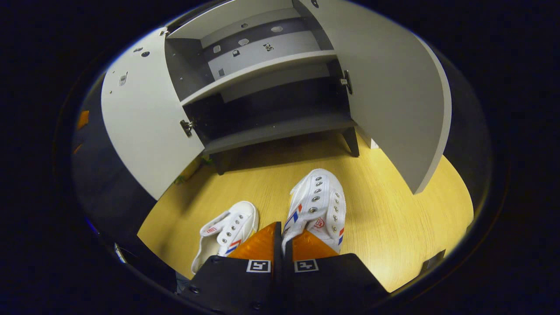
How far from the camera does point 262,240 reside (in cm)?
10.2

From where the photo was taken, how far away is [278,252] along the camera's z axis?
8.4 centimetres

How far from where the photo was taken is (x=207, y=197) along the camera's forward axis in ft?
1.29

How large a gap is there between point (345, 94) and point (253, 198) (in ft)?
1.29

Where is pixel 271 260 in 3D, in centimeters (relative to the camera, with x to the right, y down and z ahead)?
(-0.6, 7.6, 7.2)

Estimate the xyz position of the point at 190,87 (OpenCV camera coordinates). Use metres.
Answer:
(-0.327, -0.300, 0.363)

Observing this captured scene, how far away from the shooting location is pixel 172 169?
28.6 centimetres

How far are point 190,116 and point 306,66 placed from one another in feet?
1.58

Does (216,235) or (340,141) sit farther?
(340,141)

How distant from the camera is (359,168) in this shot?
31.9 cm

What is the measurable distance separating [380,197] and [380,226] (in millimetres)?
74

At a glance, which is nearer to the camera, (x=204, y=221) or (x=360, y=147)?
(x=204, y=221)

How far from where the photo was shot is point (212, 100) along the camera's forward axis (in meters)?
0.49

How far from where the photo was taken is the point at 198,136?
40.7 cm

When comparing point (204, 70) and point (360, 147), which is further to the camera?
point (204, 70)

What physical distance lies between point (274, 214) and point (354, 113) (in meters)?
0.31

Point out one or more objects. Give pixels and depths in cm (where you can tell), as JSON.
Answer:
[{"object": "wooden floor", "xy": [393, 218], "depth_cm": 17.9}, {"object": "white shoe", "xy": [319, 208], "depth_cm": 13.4}, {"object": "shoe cabinet", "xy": [267, 70]}, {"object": "dark bottom shelf", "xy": [280, 129], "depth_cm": 36.9}]

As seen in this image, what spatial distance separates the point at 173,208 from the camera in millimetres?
382
